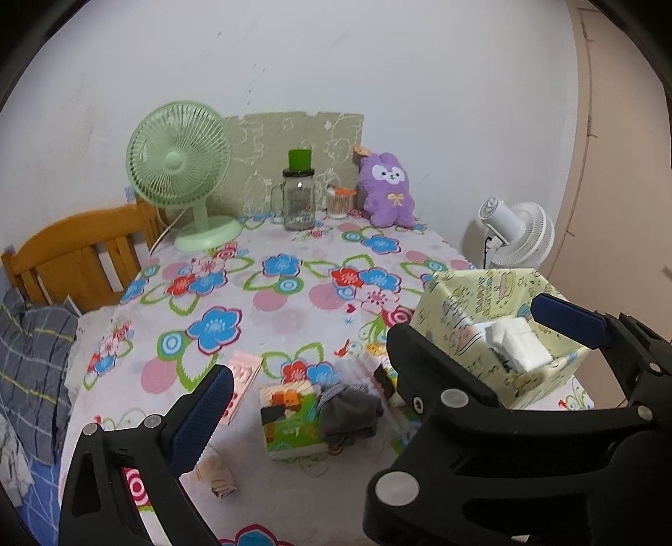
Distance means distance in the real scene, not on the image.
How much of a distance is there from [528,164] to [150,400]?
4.312 ft

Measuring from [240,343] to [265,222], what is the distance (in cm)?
41.1

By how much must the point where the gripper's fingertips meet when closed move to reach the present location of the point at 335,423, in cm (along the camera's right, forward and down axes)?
(-0.2, 5.5, 6.7)

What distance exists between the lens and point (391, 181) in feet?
1.959

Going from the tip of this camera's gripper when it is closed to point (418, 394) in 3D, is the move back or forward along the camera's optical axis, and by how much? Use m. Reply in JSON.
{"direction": "back", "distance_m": 0.062}

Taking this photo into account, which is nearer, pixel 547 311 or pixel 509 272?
pixel 547 311

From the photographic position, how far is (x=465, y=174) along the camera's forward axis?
0.743 meters

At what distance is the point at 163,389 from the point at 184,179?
1.171 ft

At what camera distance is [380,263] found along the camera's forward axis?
0.479 meters

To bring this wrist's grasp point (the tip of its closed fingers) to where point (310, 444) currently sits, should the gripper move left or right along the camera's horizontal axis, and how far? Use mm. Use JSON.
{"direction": "left", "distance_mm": 24}

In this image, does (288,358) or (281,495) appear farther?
(288,358)

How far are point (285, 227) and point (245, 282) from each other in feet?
0.720

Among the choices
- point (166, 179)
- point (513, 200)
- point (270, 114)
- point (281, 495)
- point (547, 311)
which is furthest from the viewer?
point (513, 200)

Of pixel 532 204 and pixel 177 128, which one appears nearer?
pixel 177 128

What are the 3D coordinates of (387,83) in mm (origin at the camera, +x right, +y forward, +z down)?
(134, 525, -574)

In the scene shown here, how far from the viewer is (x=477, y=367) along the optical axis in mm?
189

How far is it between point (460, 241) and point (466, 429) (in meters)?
0.996

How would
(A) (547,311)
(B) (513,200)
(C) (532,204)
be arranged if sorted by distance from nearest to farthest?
1. (A) (547,311)
2. (C) (532,204)
3. (B) (513,200)

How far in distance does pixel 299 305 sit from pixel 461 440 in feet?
1.100

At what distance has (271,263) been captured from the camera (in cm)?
46.2

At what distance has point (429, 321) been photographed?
273mm

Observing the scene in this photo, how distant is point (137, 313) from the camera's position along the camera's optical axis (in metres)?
0.332

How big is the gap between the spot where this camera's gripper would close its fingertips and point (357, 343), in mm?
193

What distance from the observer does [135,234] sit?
57.5cm

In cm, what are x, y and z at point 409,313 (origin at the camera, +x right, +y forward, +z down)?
(10.3, 36.7, 2.9)

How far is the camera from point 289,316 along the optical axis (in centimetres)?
35.3

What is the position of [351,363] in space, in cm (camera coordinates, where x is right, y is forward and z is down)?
(1.4, 27.8, 7.7)
